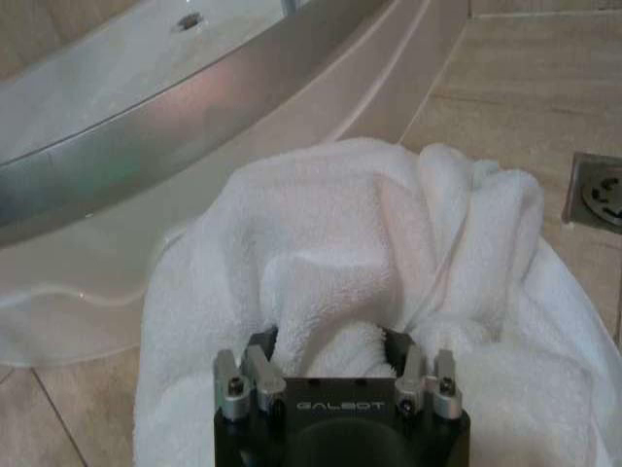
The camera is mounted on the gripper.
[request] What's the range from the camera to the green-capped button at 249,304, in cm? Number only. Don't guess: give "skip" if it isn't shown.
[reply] skip
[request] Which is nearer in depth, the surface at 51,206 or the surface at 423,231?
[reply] surface at 423,231
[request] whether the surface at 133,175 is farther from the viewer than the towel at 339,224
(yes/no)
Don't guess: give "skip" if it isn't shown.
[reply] yes
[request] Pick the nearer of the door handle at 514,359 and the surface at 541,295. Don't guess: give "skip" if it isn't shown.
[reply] skip
